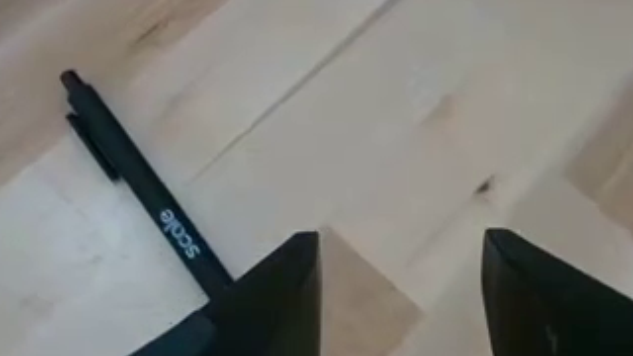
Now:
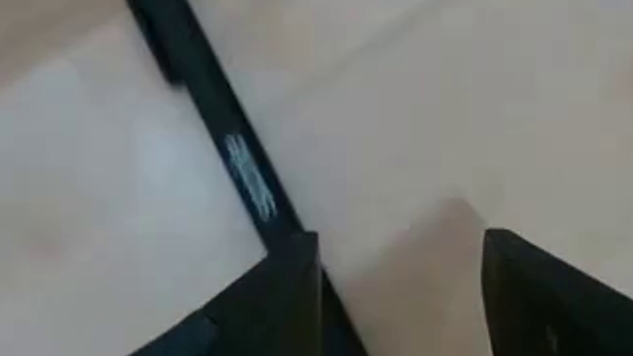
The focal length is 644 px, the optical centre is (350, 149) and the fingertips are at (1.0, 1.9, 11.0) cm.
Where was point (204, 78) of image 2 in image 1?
[137, 169]
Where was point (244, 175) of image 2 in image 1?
[178, 239]
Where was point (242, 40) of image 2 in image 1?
[158, 140]
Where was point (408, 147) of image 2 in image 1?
[289, 198]
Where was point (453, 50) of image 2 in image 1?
[311, 124]
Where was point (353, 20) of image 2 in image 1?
[237, 114]
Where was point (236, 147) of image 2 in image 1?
[168, 219]
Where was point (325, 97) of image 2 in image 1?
[226, 173]
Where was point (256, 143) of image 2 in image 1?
[182, 214]
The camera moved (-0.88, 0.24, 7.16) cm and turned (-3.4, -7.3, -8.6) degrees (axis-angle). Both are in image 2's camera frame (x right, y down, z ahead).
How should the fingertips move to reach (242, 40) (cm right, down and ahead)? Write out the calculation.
Same point in image 1: (158, 140)
Lens distortion: small
Corrected for the turn = (158, 140) rotated by (3.4, 7.3, 8.6) degrees = (250, 81)
Parallax in y = 81 - 40 = 41 px
Pixels from centre = 81 - 149 = -68 px
Depth = (focal length * move down - pixels from centre * move ahead) / parallax = (644 * 0.24 - (-68) * 7.16) / 41 = (154.56 - (-486.88)) / 41 = 641.44 / 41 = 15.6 cm
Right of the camera = (x - centre x) * depth / focal length = (242 - 350) * 15.6 / 644 = -2.6 cm
Down from the camera = (y - centre y) * depth / focal length = (40 - 149) * 15.6 / 644 = -2.6 cm
From the fingertips = (right, down, depth) - fingertips = (-2.6, -2.6, 15.6) - (1.0, 1.9, 11.0) = (-3.6, -4.5, 4.6) cm
Between the fingers? no
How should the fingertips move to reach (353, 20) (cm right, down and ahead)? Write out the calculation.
Same point in image 1: (237, 114)
Lens distortion: small
Corrected for the turn = (237, 114) rotated by (3.4, 7.3, 8.6) degrees = (329, 66)
Parallax in y = 66 - 20 = 46 px
Pixels from centre = 66 - 149 = -83 px
Depth = (focal length * move down - pixels from centre * move ahead) / parallax = (644 * 0.24 - (-83) * 7.16) / 46 = (154.56 - (-594.28)) / 46 = 748.84 / 46 = 16.3 cm
Right of the camera = (x - centre x) * depth / focal length = (353 - 350) * 16.3 / 644 = 0.1 cm
Down from the camera = (y - centre y) * depth / focal length = (20 - 149) * 16.3 / 644 = -3.3 cm
From the fingertips = (right, down, depth) - fingertips = (0.1, -3.3, 16.3) - (1.0, 1.9, 11.0) = (-0.9, -5.2, 5.3) cm
Between the fingers? no
